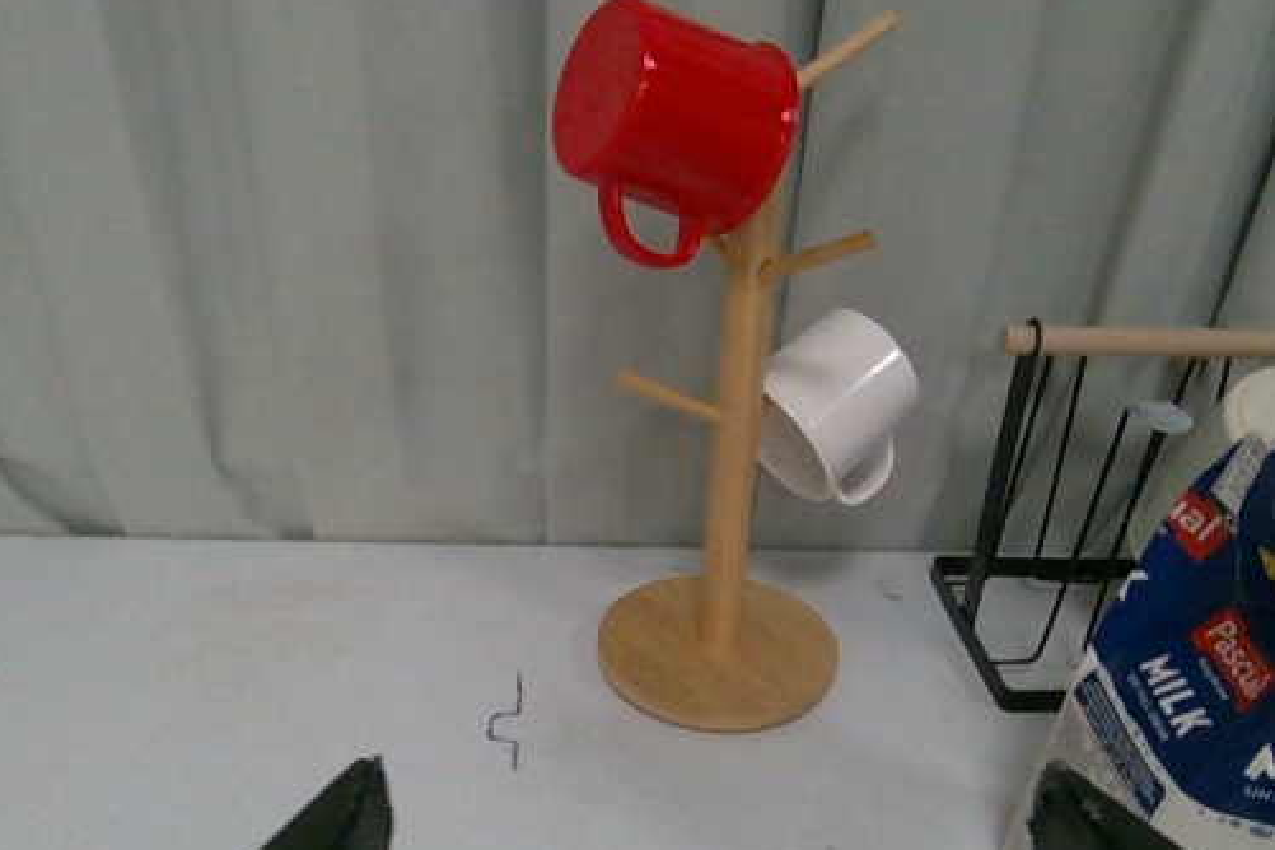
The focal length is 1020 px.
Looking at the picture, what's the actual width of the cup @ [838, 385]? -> 0.066 m
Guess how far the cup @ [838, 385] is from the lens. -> 0.466 m
